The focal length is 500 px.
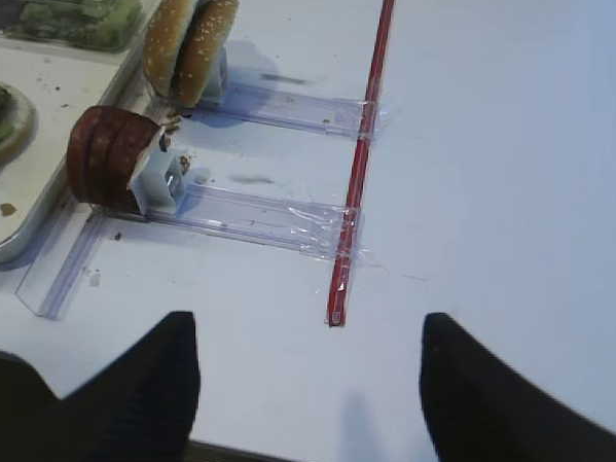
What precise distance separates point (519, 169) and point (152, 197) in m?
0.268

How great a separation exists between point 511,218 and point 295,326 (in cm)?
17.2

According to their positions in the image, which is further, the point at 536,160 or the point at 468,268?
the point at 536,160

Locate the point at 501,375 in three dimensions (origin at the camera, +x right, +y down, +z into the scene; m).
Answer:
(0.034, 0.025, 0.089)

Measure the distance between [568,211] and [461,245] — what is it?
0.287 feet

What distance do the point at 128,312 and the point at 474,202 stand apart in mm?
245

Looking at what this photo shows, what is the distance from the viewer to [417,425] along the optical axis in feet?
0.913

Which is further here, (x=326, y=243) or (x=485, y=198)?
(x=485, y=198)

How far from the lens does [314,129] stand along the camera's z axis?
393mm

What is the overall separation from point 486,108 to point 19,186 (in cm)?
36.0

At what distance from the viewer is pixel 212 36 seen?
1.066 feet

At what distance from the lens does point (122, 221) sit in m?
0.339

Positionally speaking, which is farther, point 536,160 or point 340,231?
point 536,160

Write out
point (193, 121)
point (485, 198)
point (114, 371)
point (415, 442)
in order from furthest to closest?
point (193, 121), point (485, 198), point (415, 442), point (114, 371)

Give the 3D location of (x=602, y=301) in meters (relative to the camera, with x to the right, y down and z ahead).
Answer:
(0.187, 0.045, 0.323)

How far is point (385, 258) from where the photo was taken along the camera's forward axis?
33.3cm

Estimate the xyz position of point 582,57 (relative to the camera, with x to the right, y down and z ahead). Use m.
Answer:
(0.251, -0.159, 0.456)

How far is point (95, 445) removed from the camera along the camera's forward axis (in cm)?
6.9

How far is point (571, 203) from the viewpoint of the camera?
0.365m

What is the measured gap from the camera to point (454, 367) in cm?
9.7

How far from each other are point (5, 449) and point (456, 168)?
354 millimetres

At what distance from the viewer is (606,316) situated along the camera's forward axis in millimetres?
318

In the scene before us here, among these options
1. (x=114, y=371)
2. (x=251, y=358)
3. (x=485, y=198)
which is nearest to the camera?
(x=114, y=371)
